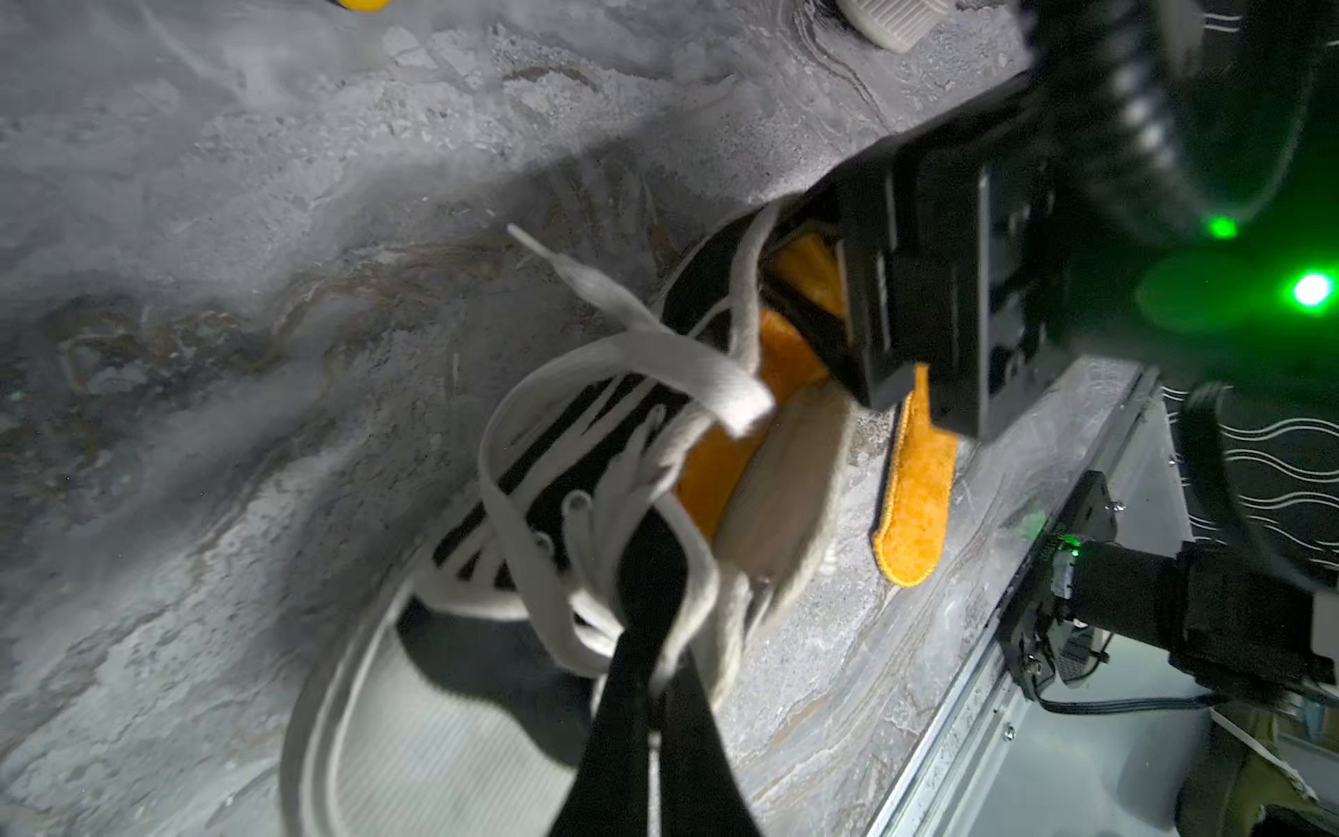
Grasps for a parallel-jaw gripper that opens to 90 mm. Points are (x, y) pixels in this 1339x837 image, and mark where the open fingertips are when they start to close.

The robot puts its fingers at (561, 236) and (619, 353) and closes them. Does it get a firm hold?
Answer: No

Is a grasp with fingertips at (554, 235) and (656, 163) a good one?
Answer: No

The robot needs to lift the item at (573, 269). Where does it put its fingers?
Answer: [[532, 339], [614, 227]]

